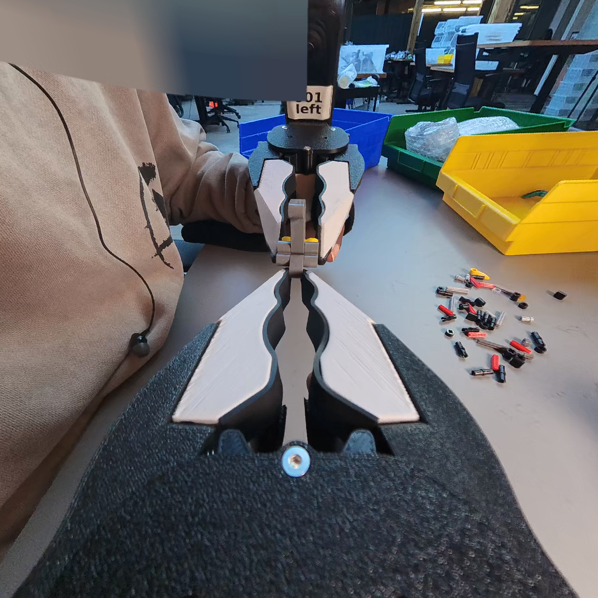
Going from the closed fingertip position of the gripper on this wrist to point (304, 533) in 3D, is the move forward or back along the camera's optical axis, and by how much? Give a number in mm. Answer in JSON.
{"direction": "back", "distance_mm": 110}

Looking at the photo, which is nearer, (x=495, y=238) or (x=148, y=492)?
(x=148, y=492)

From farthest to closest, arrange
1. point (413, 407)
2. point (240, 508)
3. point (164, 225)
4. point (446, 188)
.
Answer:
1. point (446, 188)
2. point (164, 225)
3. point (413, 407)
4. point (240, 508)

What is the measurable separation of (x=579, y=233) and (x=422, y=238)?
0.180 meters

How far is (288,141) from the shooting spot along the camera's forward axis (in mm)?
215

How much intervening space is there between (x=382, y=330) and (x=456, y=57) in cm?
402.9

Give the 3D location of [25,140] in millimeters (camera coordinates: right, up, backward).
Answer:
(-166, 96, -152)

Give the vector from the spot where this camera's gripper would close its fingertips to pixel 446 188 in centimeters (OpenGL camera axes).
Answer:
(25.4, 17.5, -28.0)

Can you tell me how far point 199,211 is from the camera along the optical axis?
0.354 m

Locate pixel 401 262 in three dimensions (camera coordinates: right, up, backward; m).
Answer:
(0.137, 0.050, -0.338)

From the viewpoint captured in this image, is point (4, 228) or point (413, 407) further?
point (4, 228)

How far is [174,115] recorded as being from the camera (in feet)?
1.052

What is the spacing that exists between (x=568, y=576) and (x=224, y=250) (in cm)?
40.4

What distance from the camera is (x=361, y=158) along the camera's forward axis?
0.209m

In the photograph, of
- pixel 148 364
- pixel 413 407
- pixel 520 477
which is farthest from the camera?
pixel 148 364

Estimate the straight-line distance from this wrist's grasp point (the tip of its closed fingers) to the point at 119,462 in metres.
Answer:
0.117

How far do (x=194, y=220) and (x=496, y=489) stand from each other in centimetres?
40.7

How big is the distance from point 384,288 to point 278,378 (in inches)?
9.76

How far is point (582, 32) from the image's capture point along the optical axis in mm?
3772

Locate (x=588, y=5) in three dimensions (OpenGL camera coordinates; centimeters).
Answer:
(425.2, 430.3, -368.1)

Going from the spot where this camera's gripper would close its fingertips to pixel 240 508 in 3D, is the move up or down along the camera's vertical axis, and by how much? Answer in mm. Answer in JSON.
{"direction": "down", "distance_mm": 52}

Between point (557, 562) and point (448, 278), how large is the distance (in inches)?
9.69

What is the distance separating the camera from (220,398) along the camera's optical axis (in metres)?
0.068

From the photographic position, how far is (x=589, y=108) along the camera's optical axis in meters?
3.803

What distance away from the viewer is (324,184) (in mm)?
189

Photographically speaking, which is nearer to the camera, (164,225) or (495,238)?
(164,225)

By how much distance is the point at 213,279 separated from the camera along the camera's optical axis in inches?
12.43
